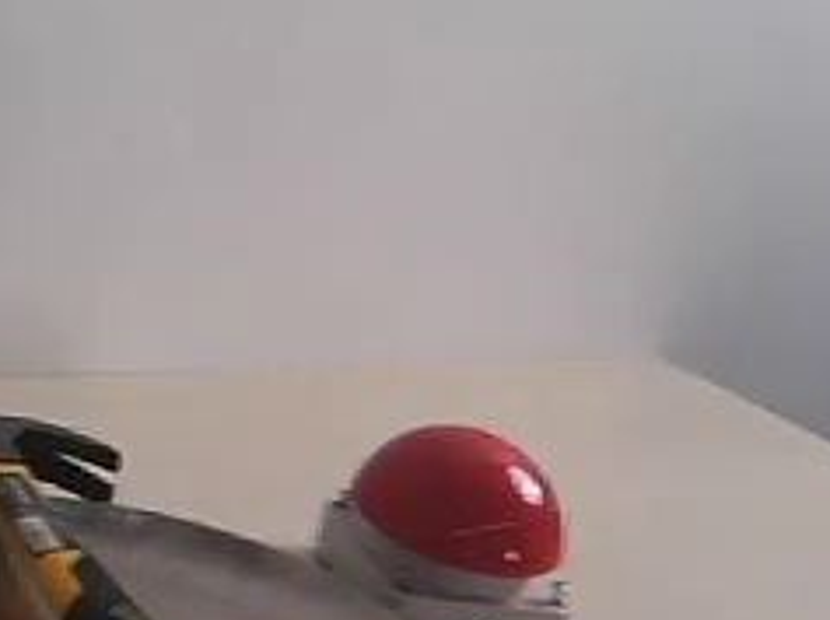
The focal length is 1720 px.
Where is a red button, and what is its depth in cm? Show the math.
Position in the image: (446, 492)
Edges: (377, 453), (561, 546)
Size in the image = sqrt((561 - 377)^2 + (546 - 453)^2) = 206 px
True size ≈ 8.2 cm
Distance = focal length * true size / size in the image = 1720 * 8.2 / 206 = 68.5 cm
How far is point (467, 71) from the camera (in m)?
0.902
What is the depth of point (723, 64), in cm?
100.2
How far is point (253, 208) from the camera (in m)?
0.865
